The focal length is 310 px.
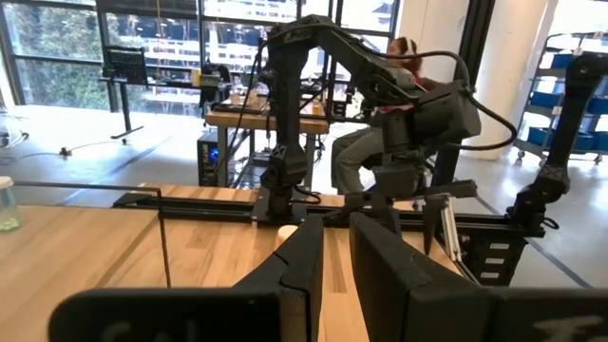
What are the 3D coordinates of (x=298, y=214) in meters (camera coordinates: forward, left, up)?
(0.714, 0.020, -0.093)

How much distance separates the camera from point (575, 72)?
0.635 m

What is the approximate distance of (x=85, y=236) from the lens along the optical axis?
1.176 feet

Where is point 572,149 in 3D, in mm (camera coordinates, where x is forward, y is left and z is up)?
(674, -587, 54)

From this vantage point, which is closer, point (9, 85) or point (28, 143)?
point (28, 143)

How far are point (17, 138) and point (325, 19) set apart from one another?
426.3 cm

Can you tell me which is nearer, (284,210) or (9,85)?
(284,210)

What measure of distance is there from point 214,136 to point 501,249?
7.274 feet

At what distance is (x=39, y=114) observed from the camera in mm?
4235

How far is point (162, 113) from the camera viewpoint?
4.198 meters

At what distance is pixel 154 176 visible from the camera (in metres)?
2.771

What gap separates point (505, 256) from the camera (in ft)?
2.451

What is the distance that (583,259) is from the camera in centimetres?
229.6

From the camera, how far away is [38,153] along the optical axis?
9.986 feet

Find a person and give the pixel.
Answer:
(377,142)

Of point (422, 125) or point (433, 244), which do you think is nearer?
point (422, 125)

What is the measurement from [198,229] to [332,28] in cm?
48.1

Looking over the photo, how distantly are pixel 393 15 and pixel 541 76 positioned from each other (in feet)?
6.642
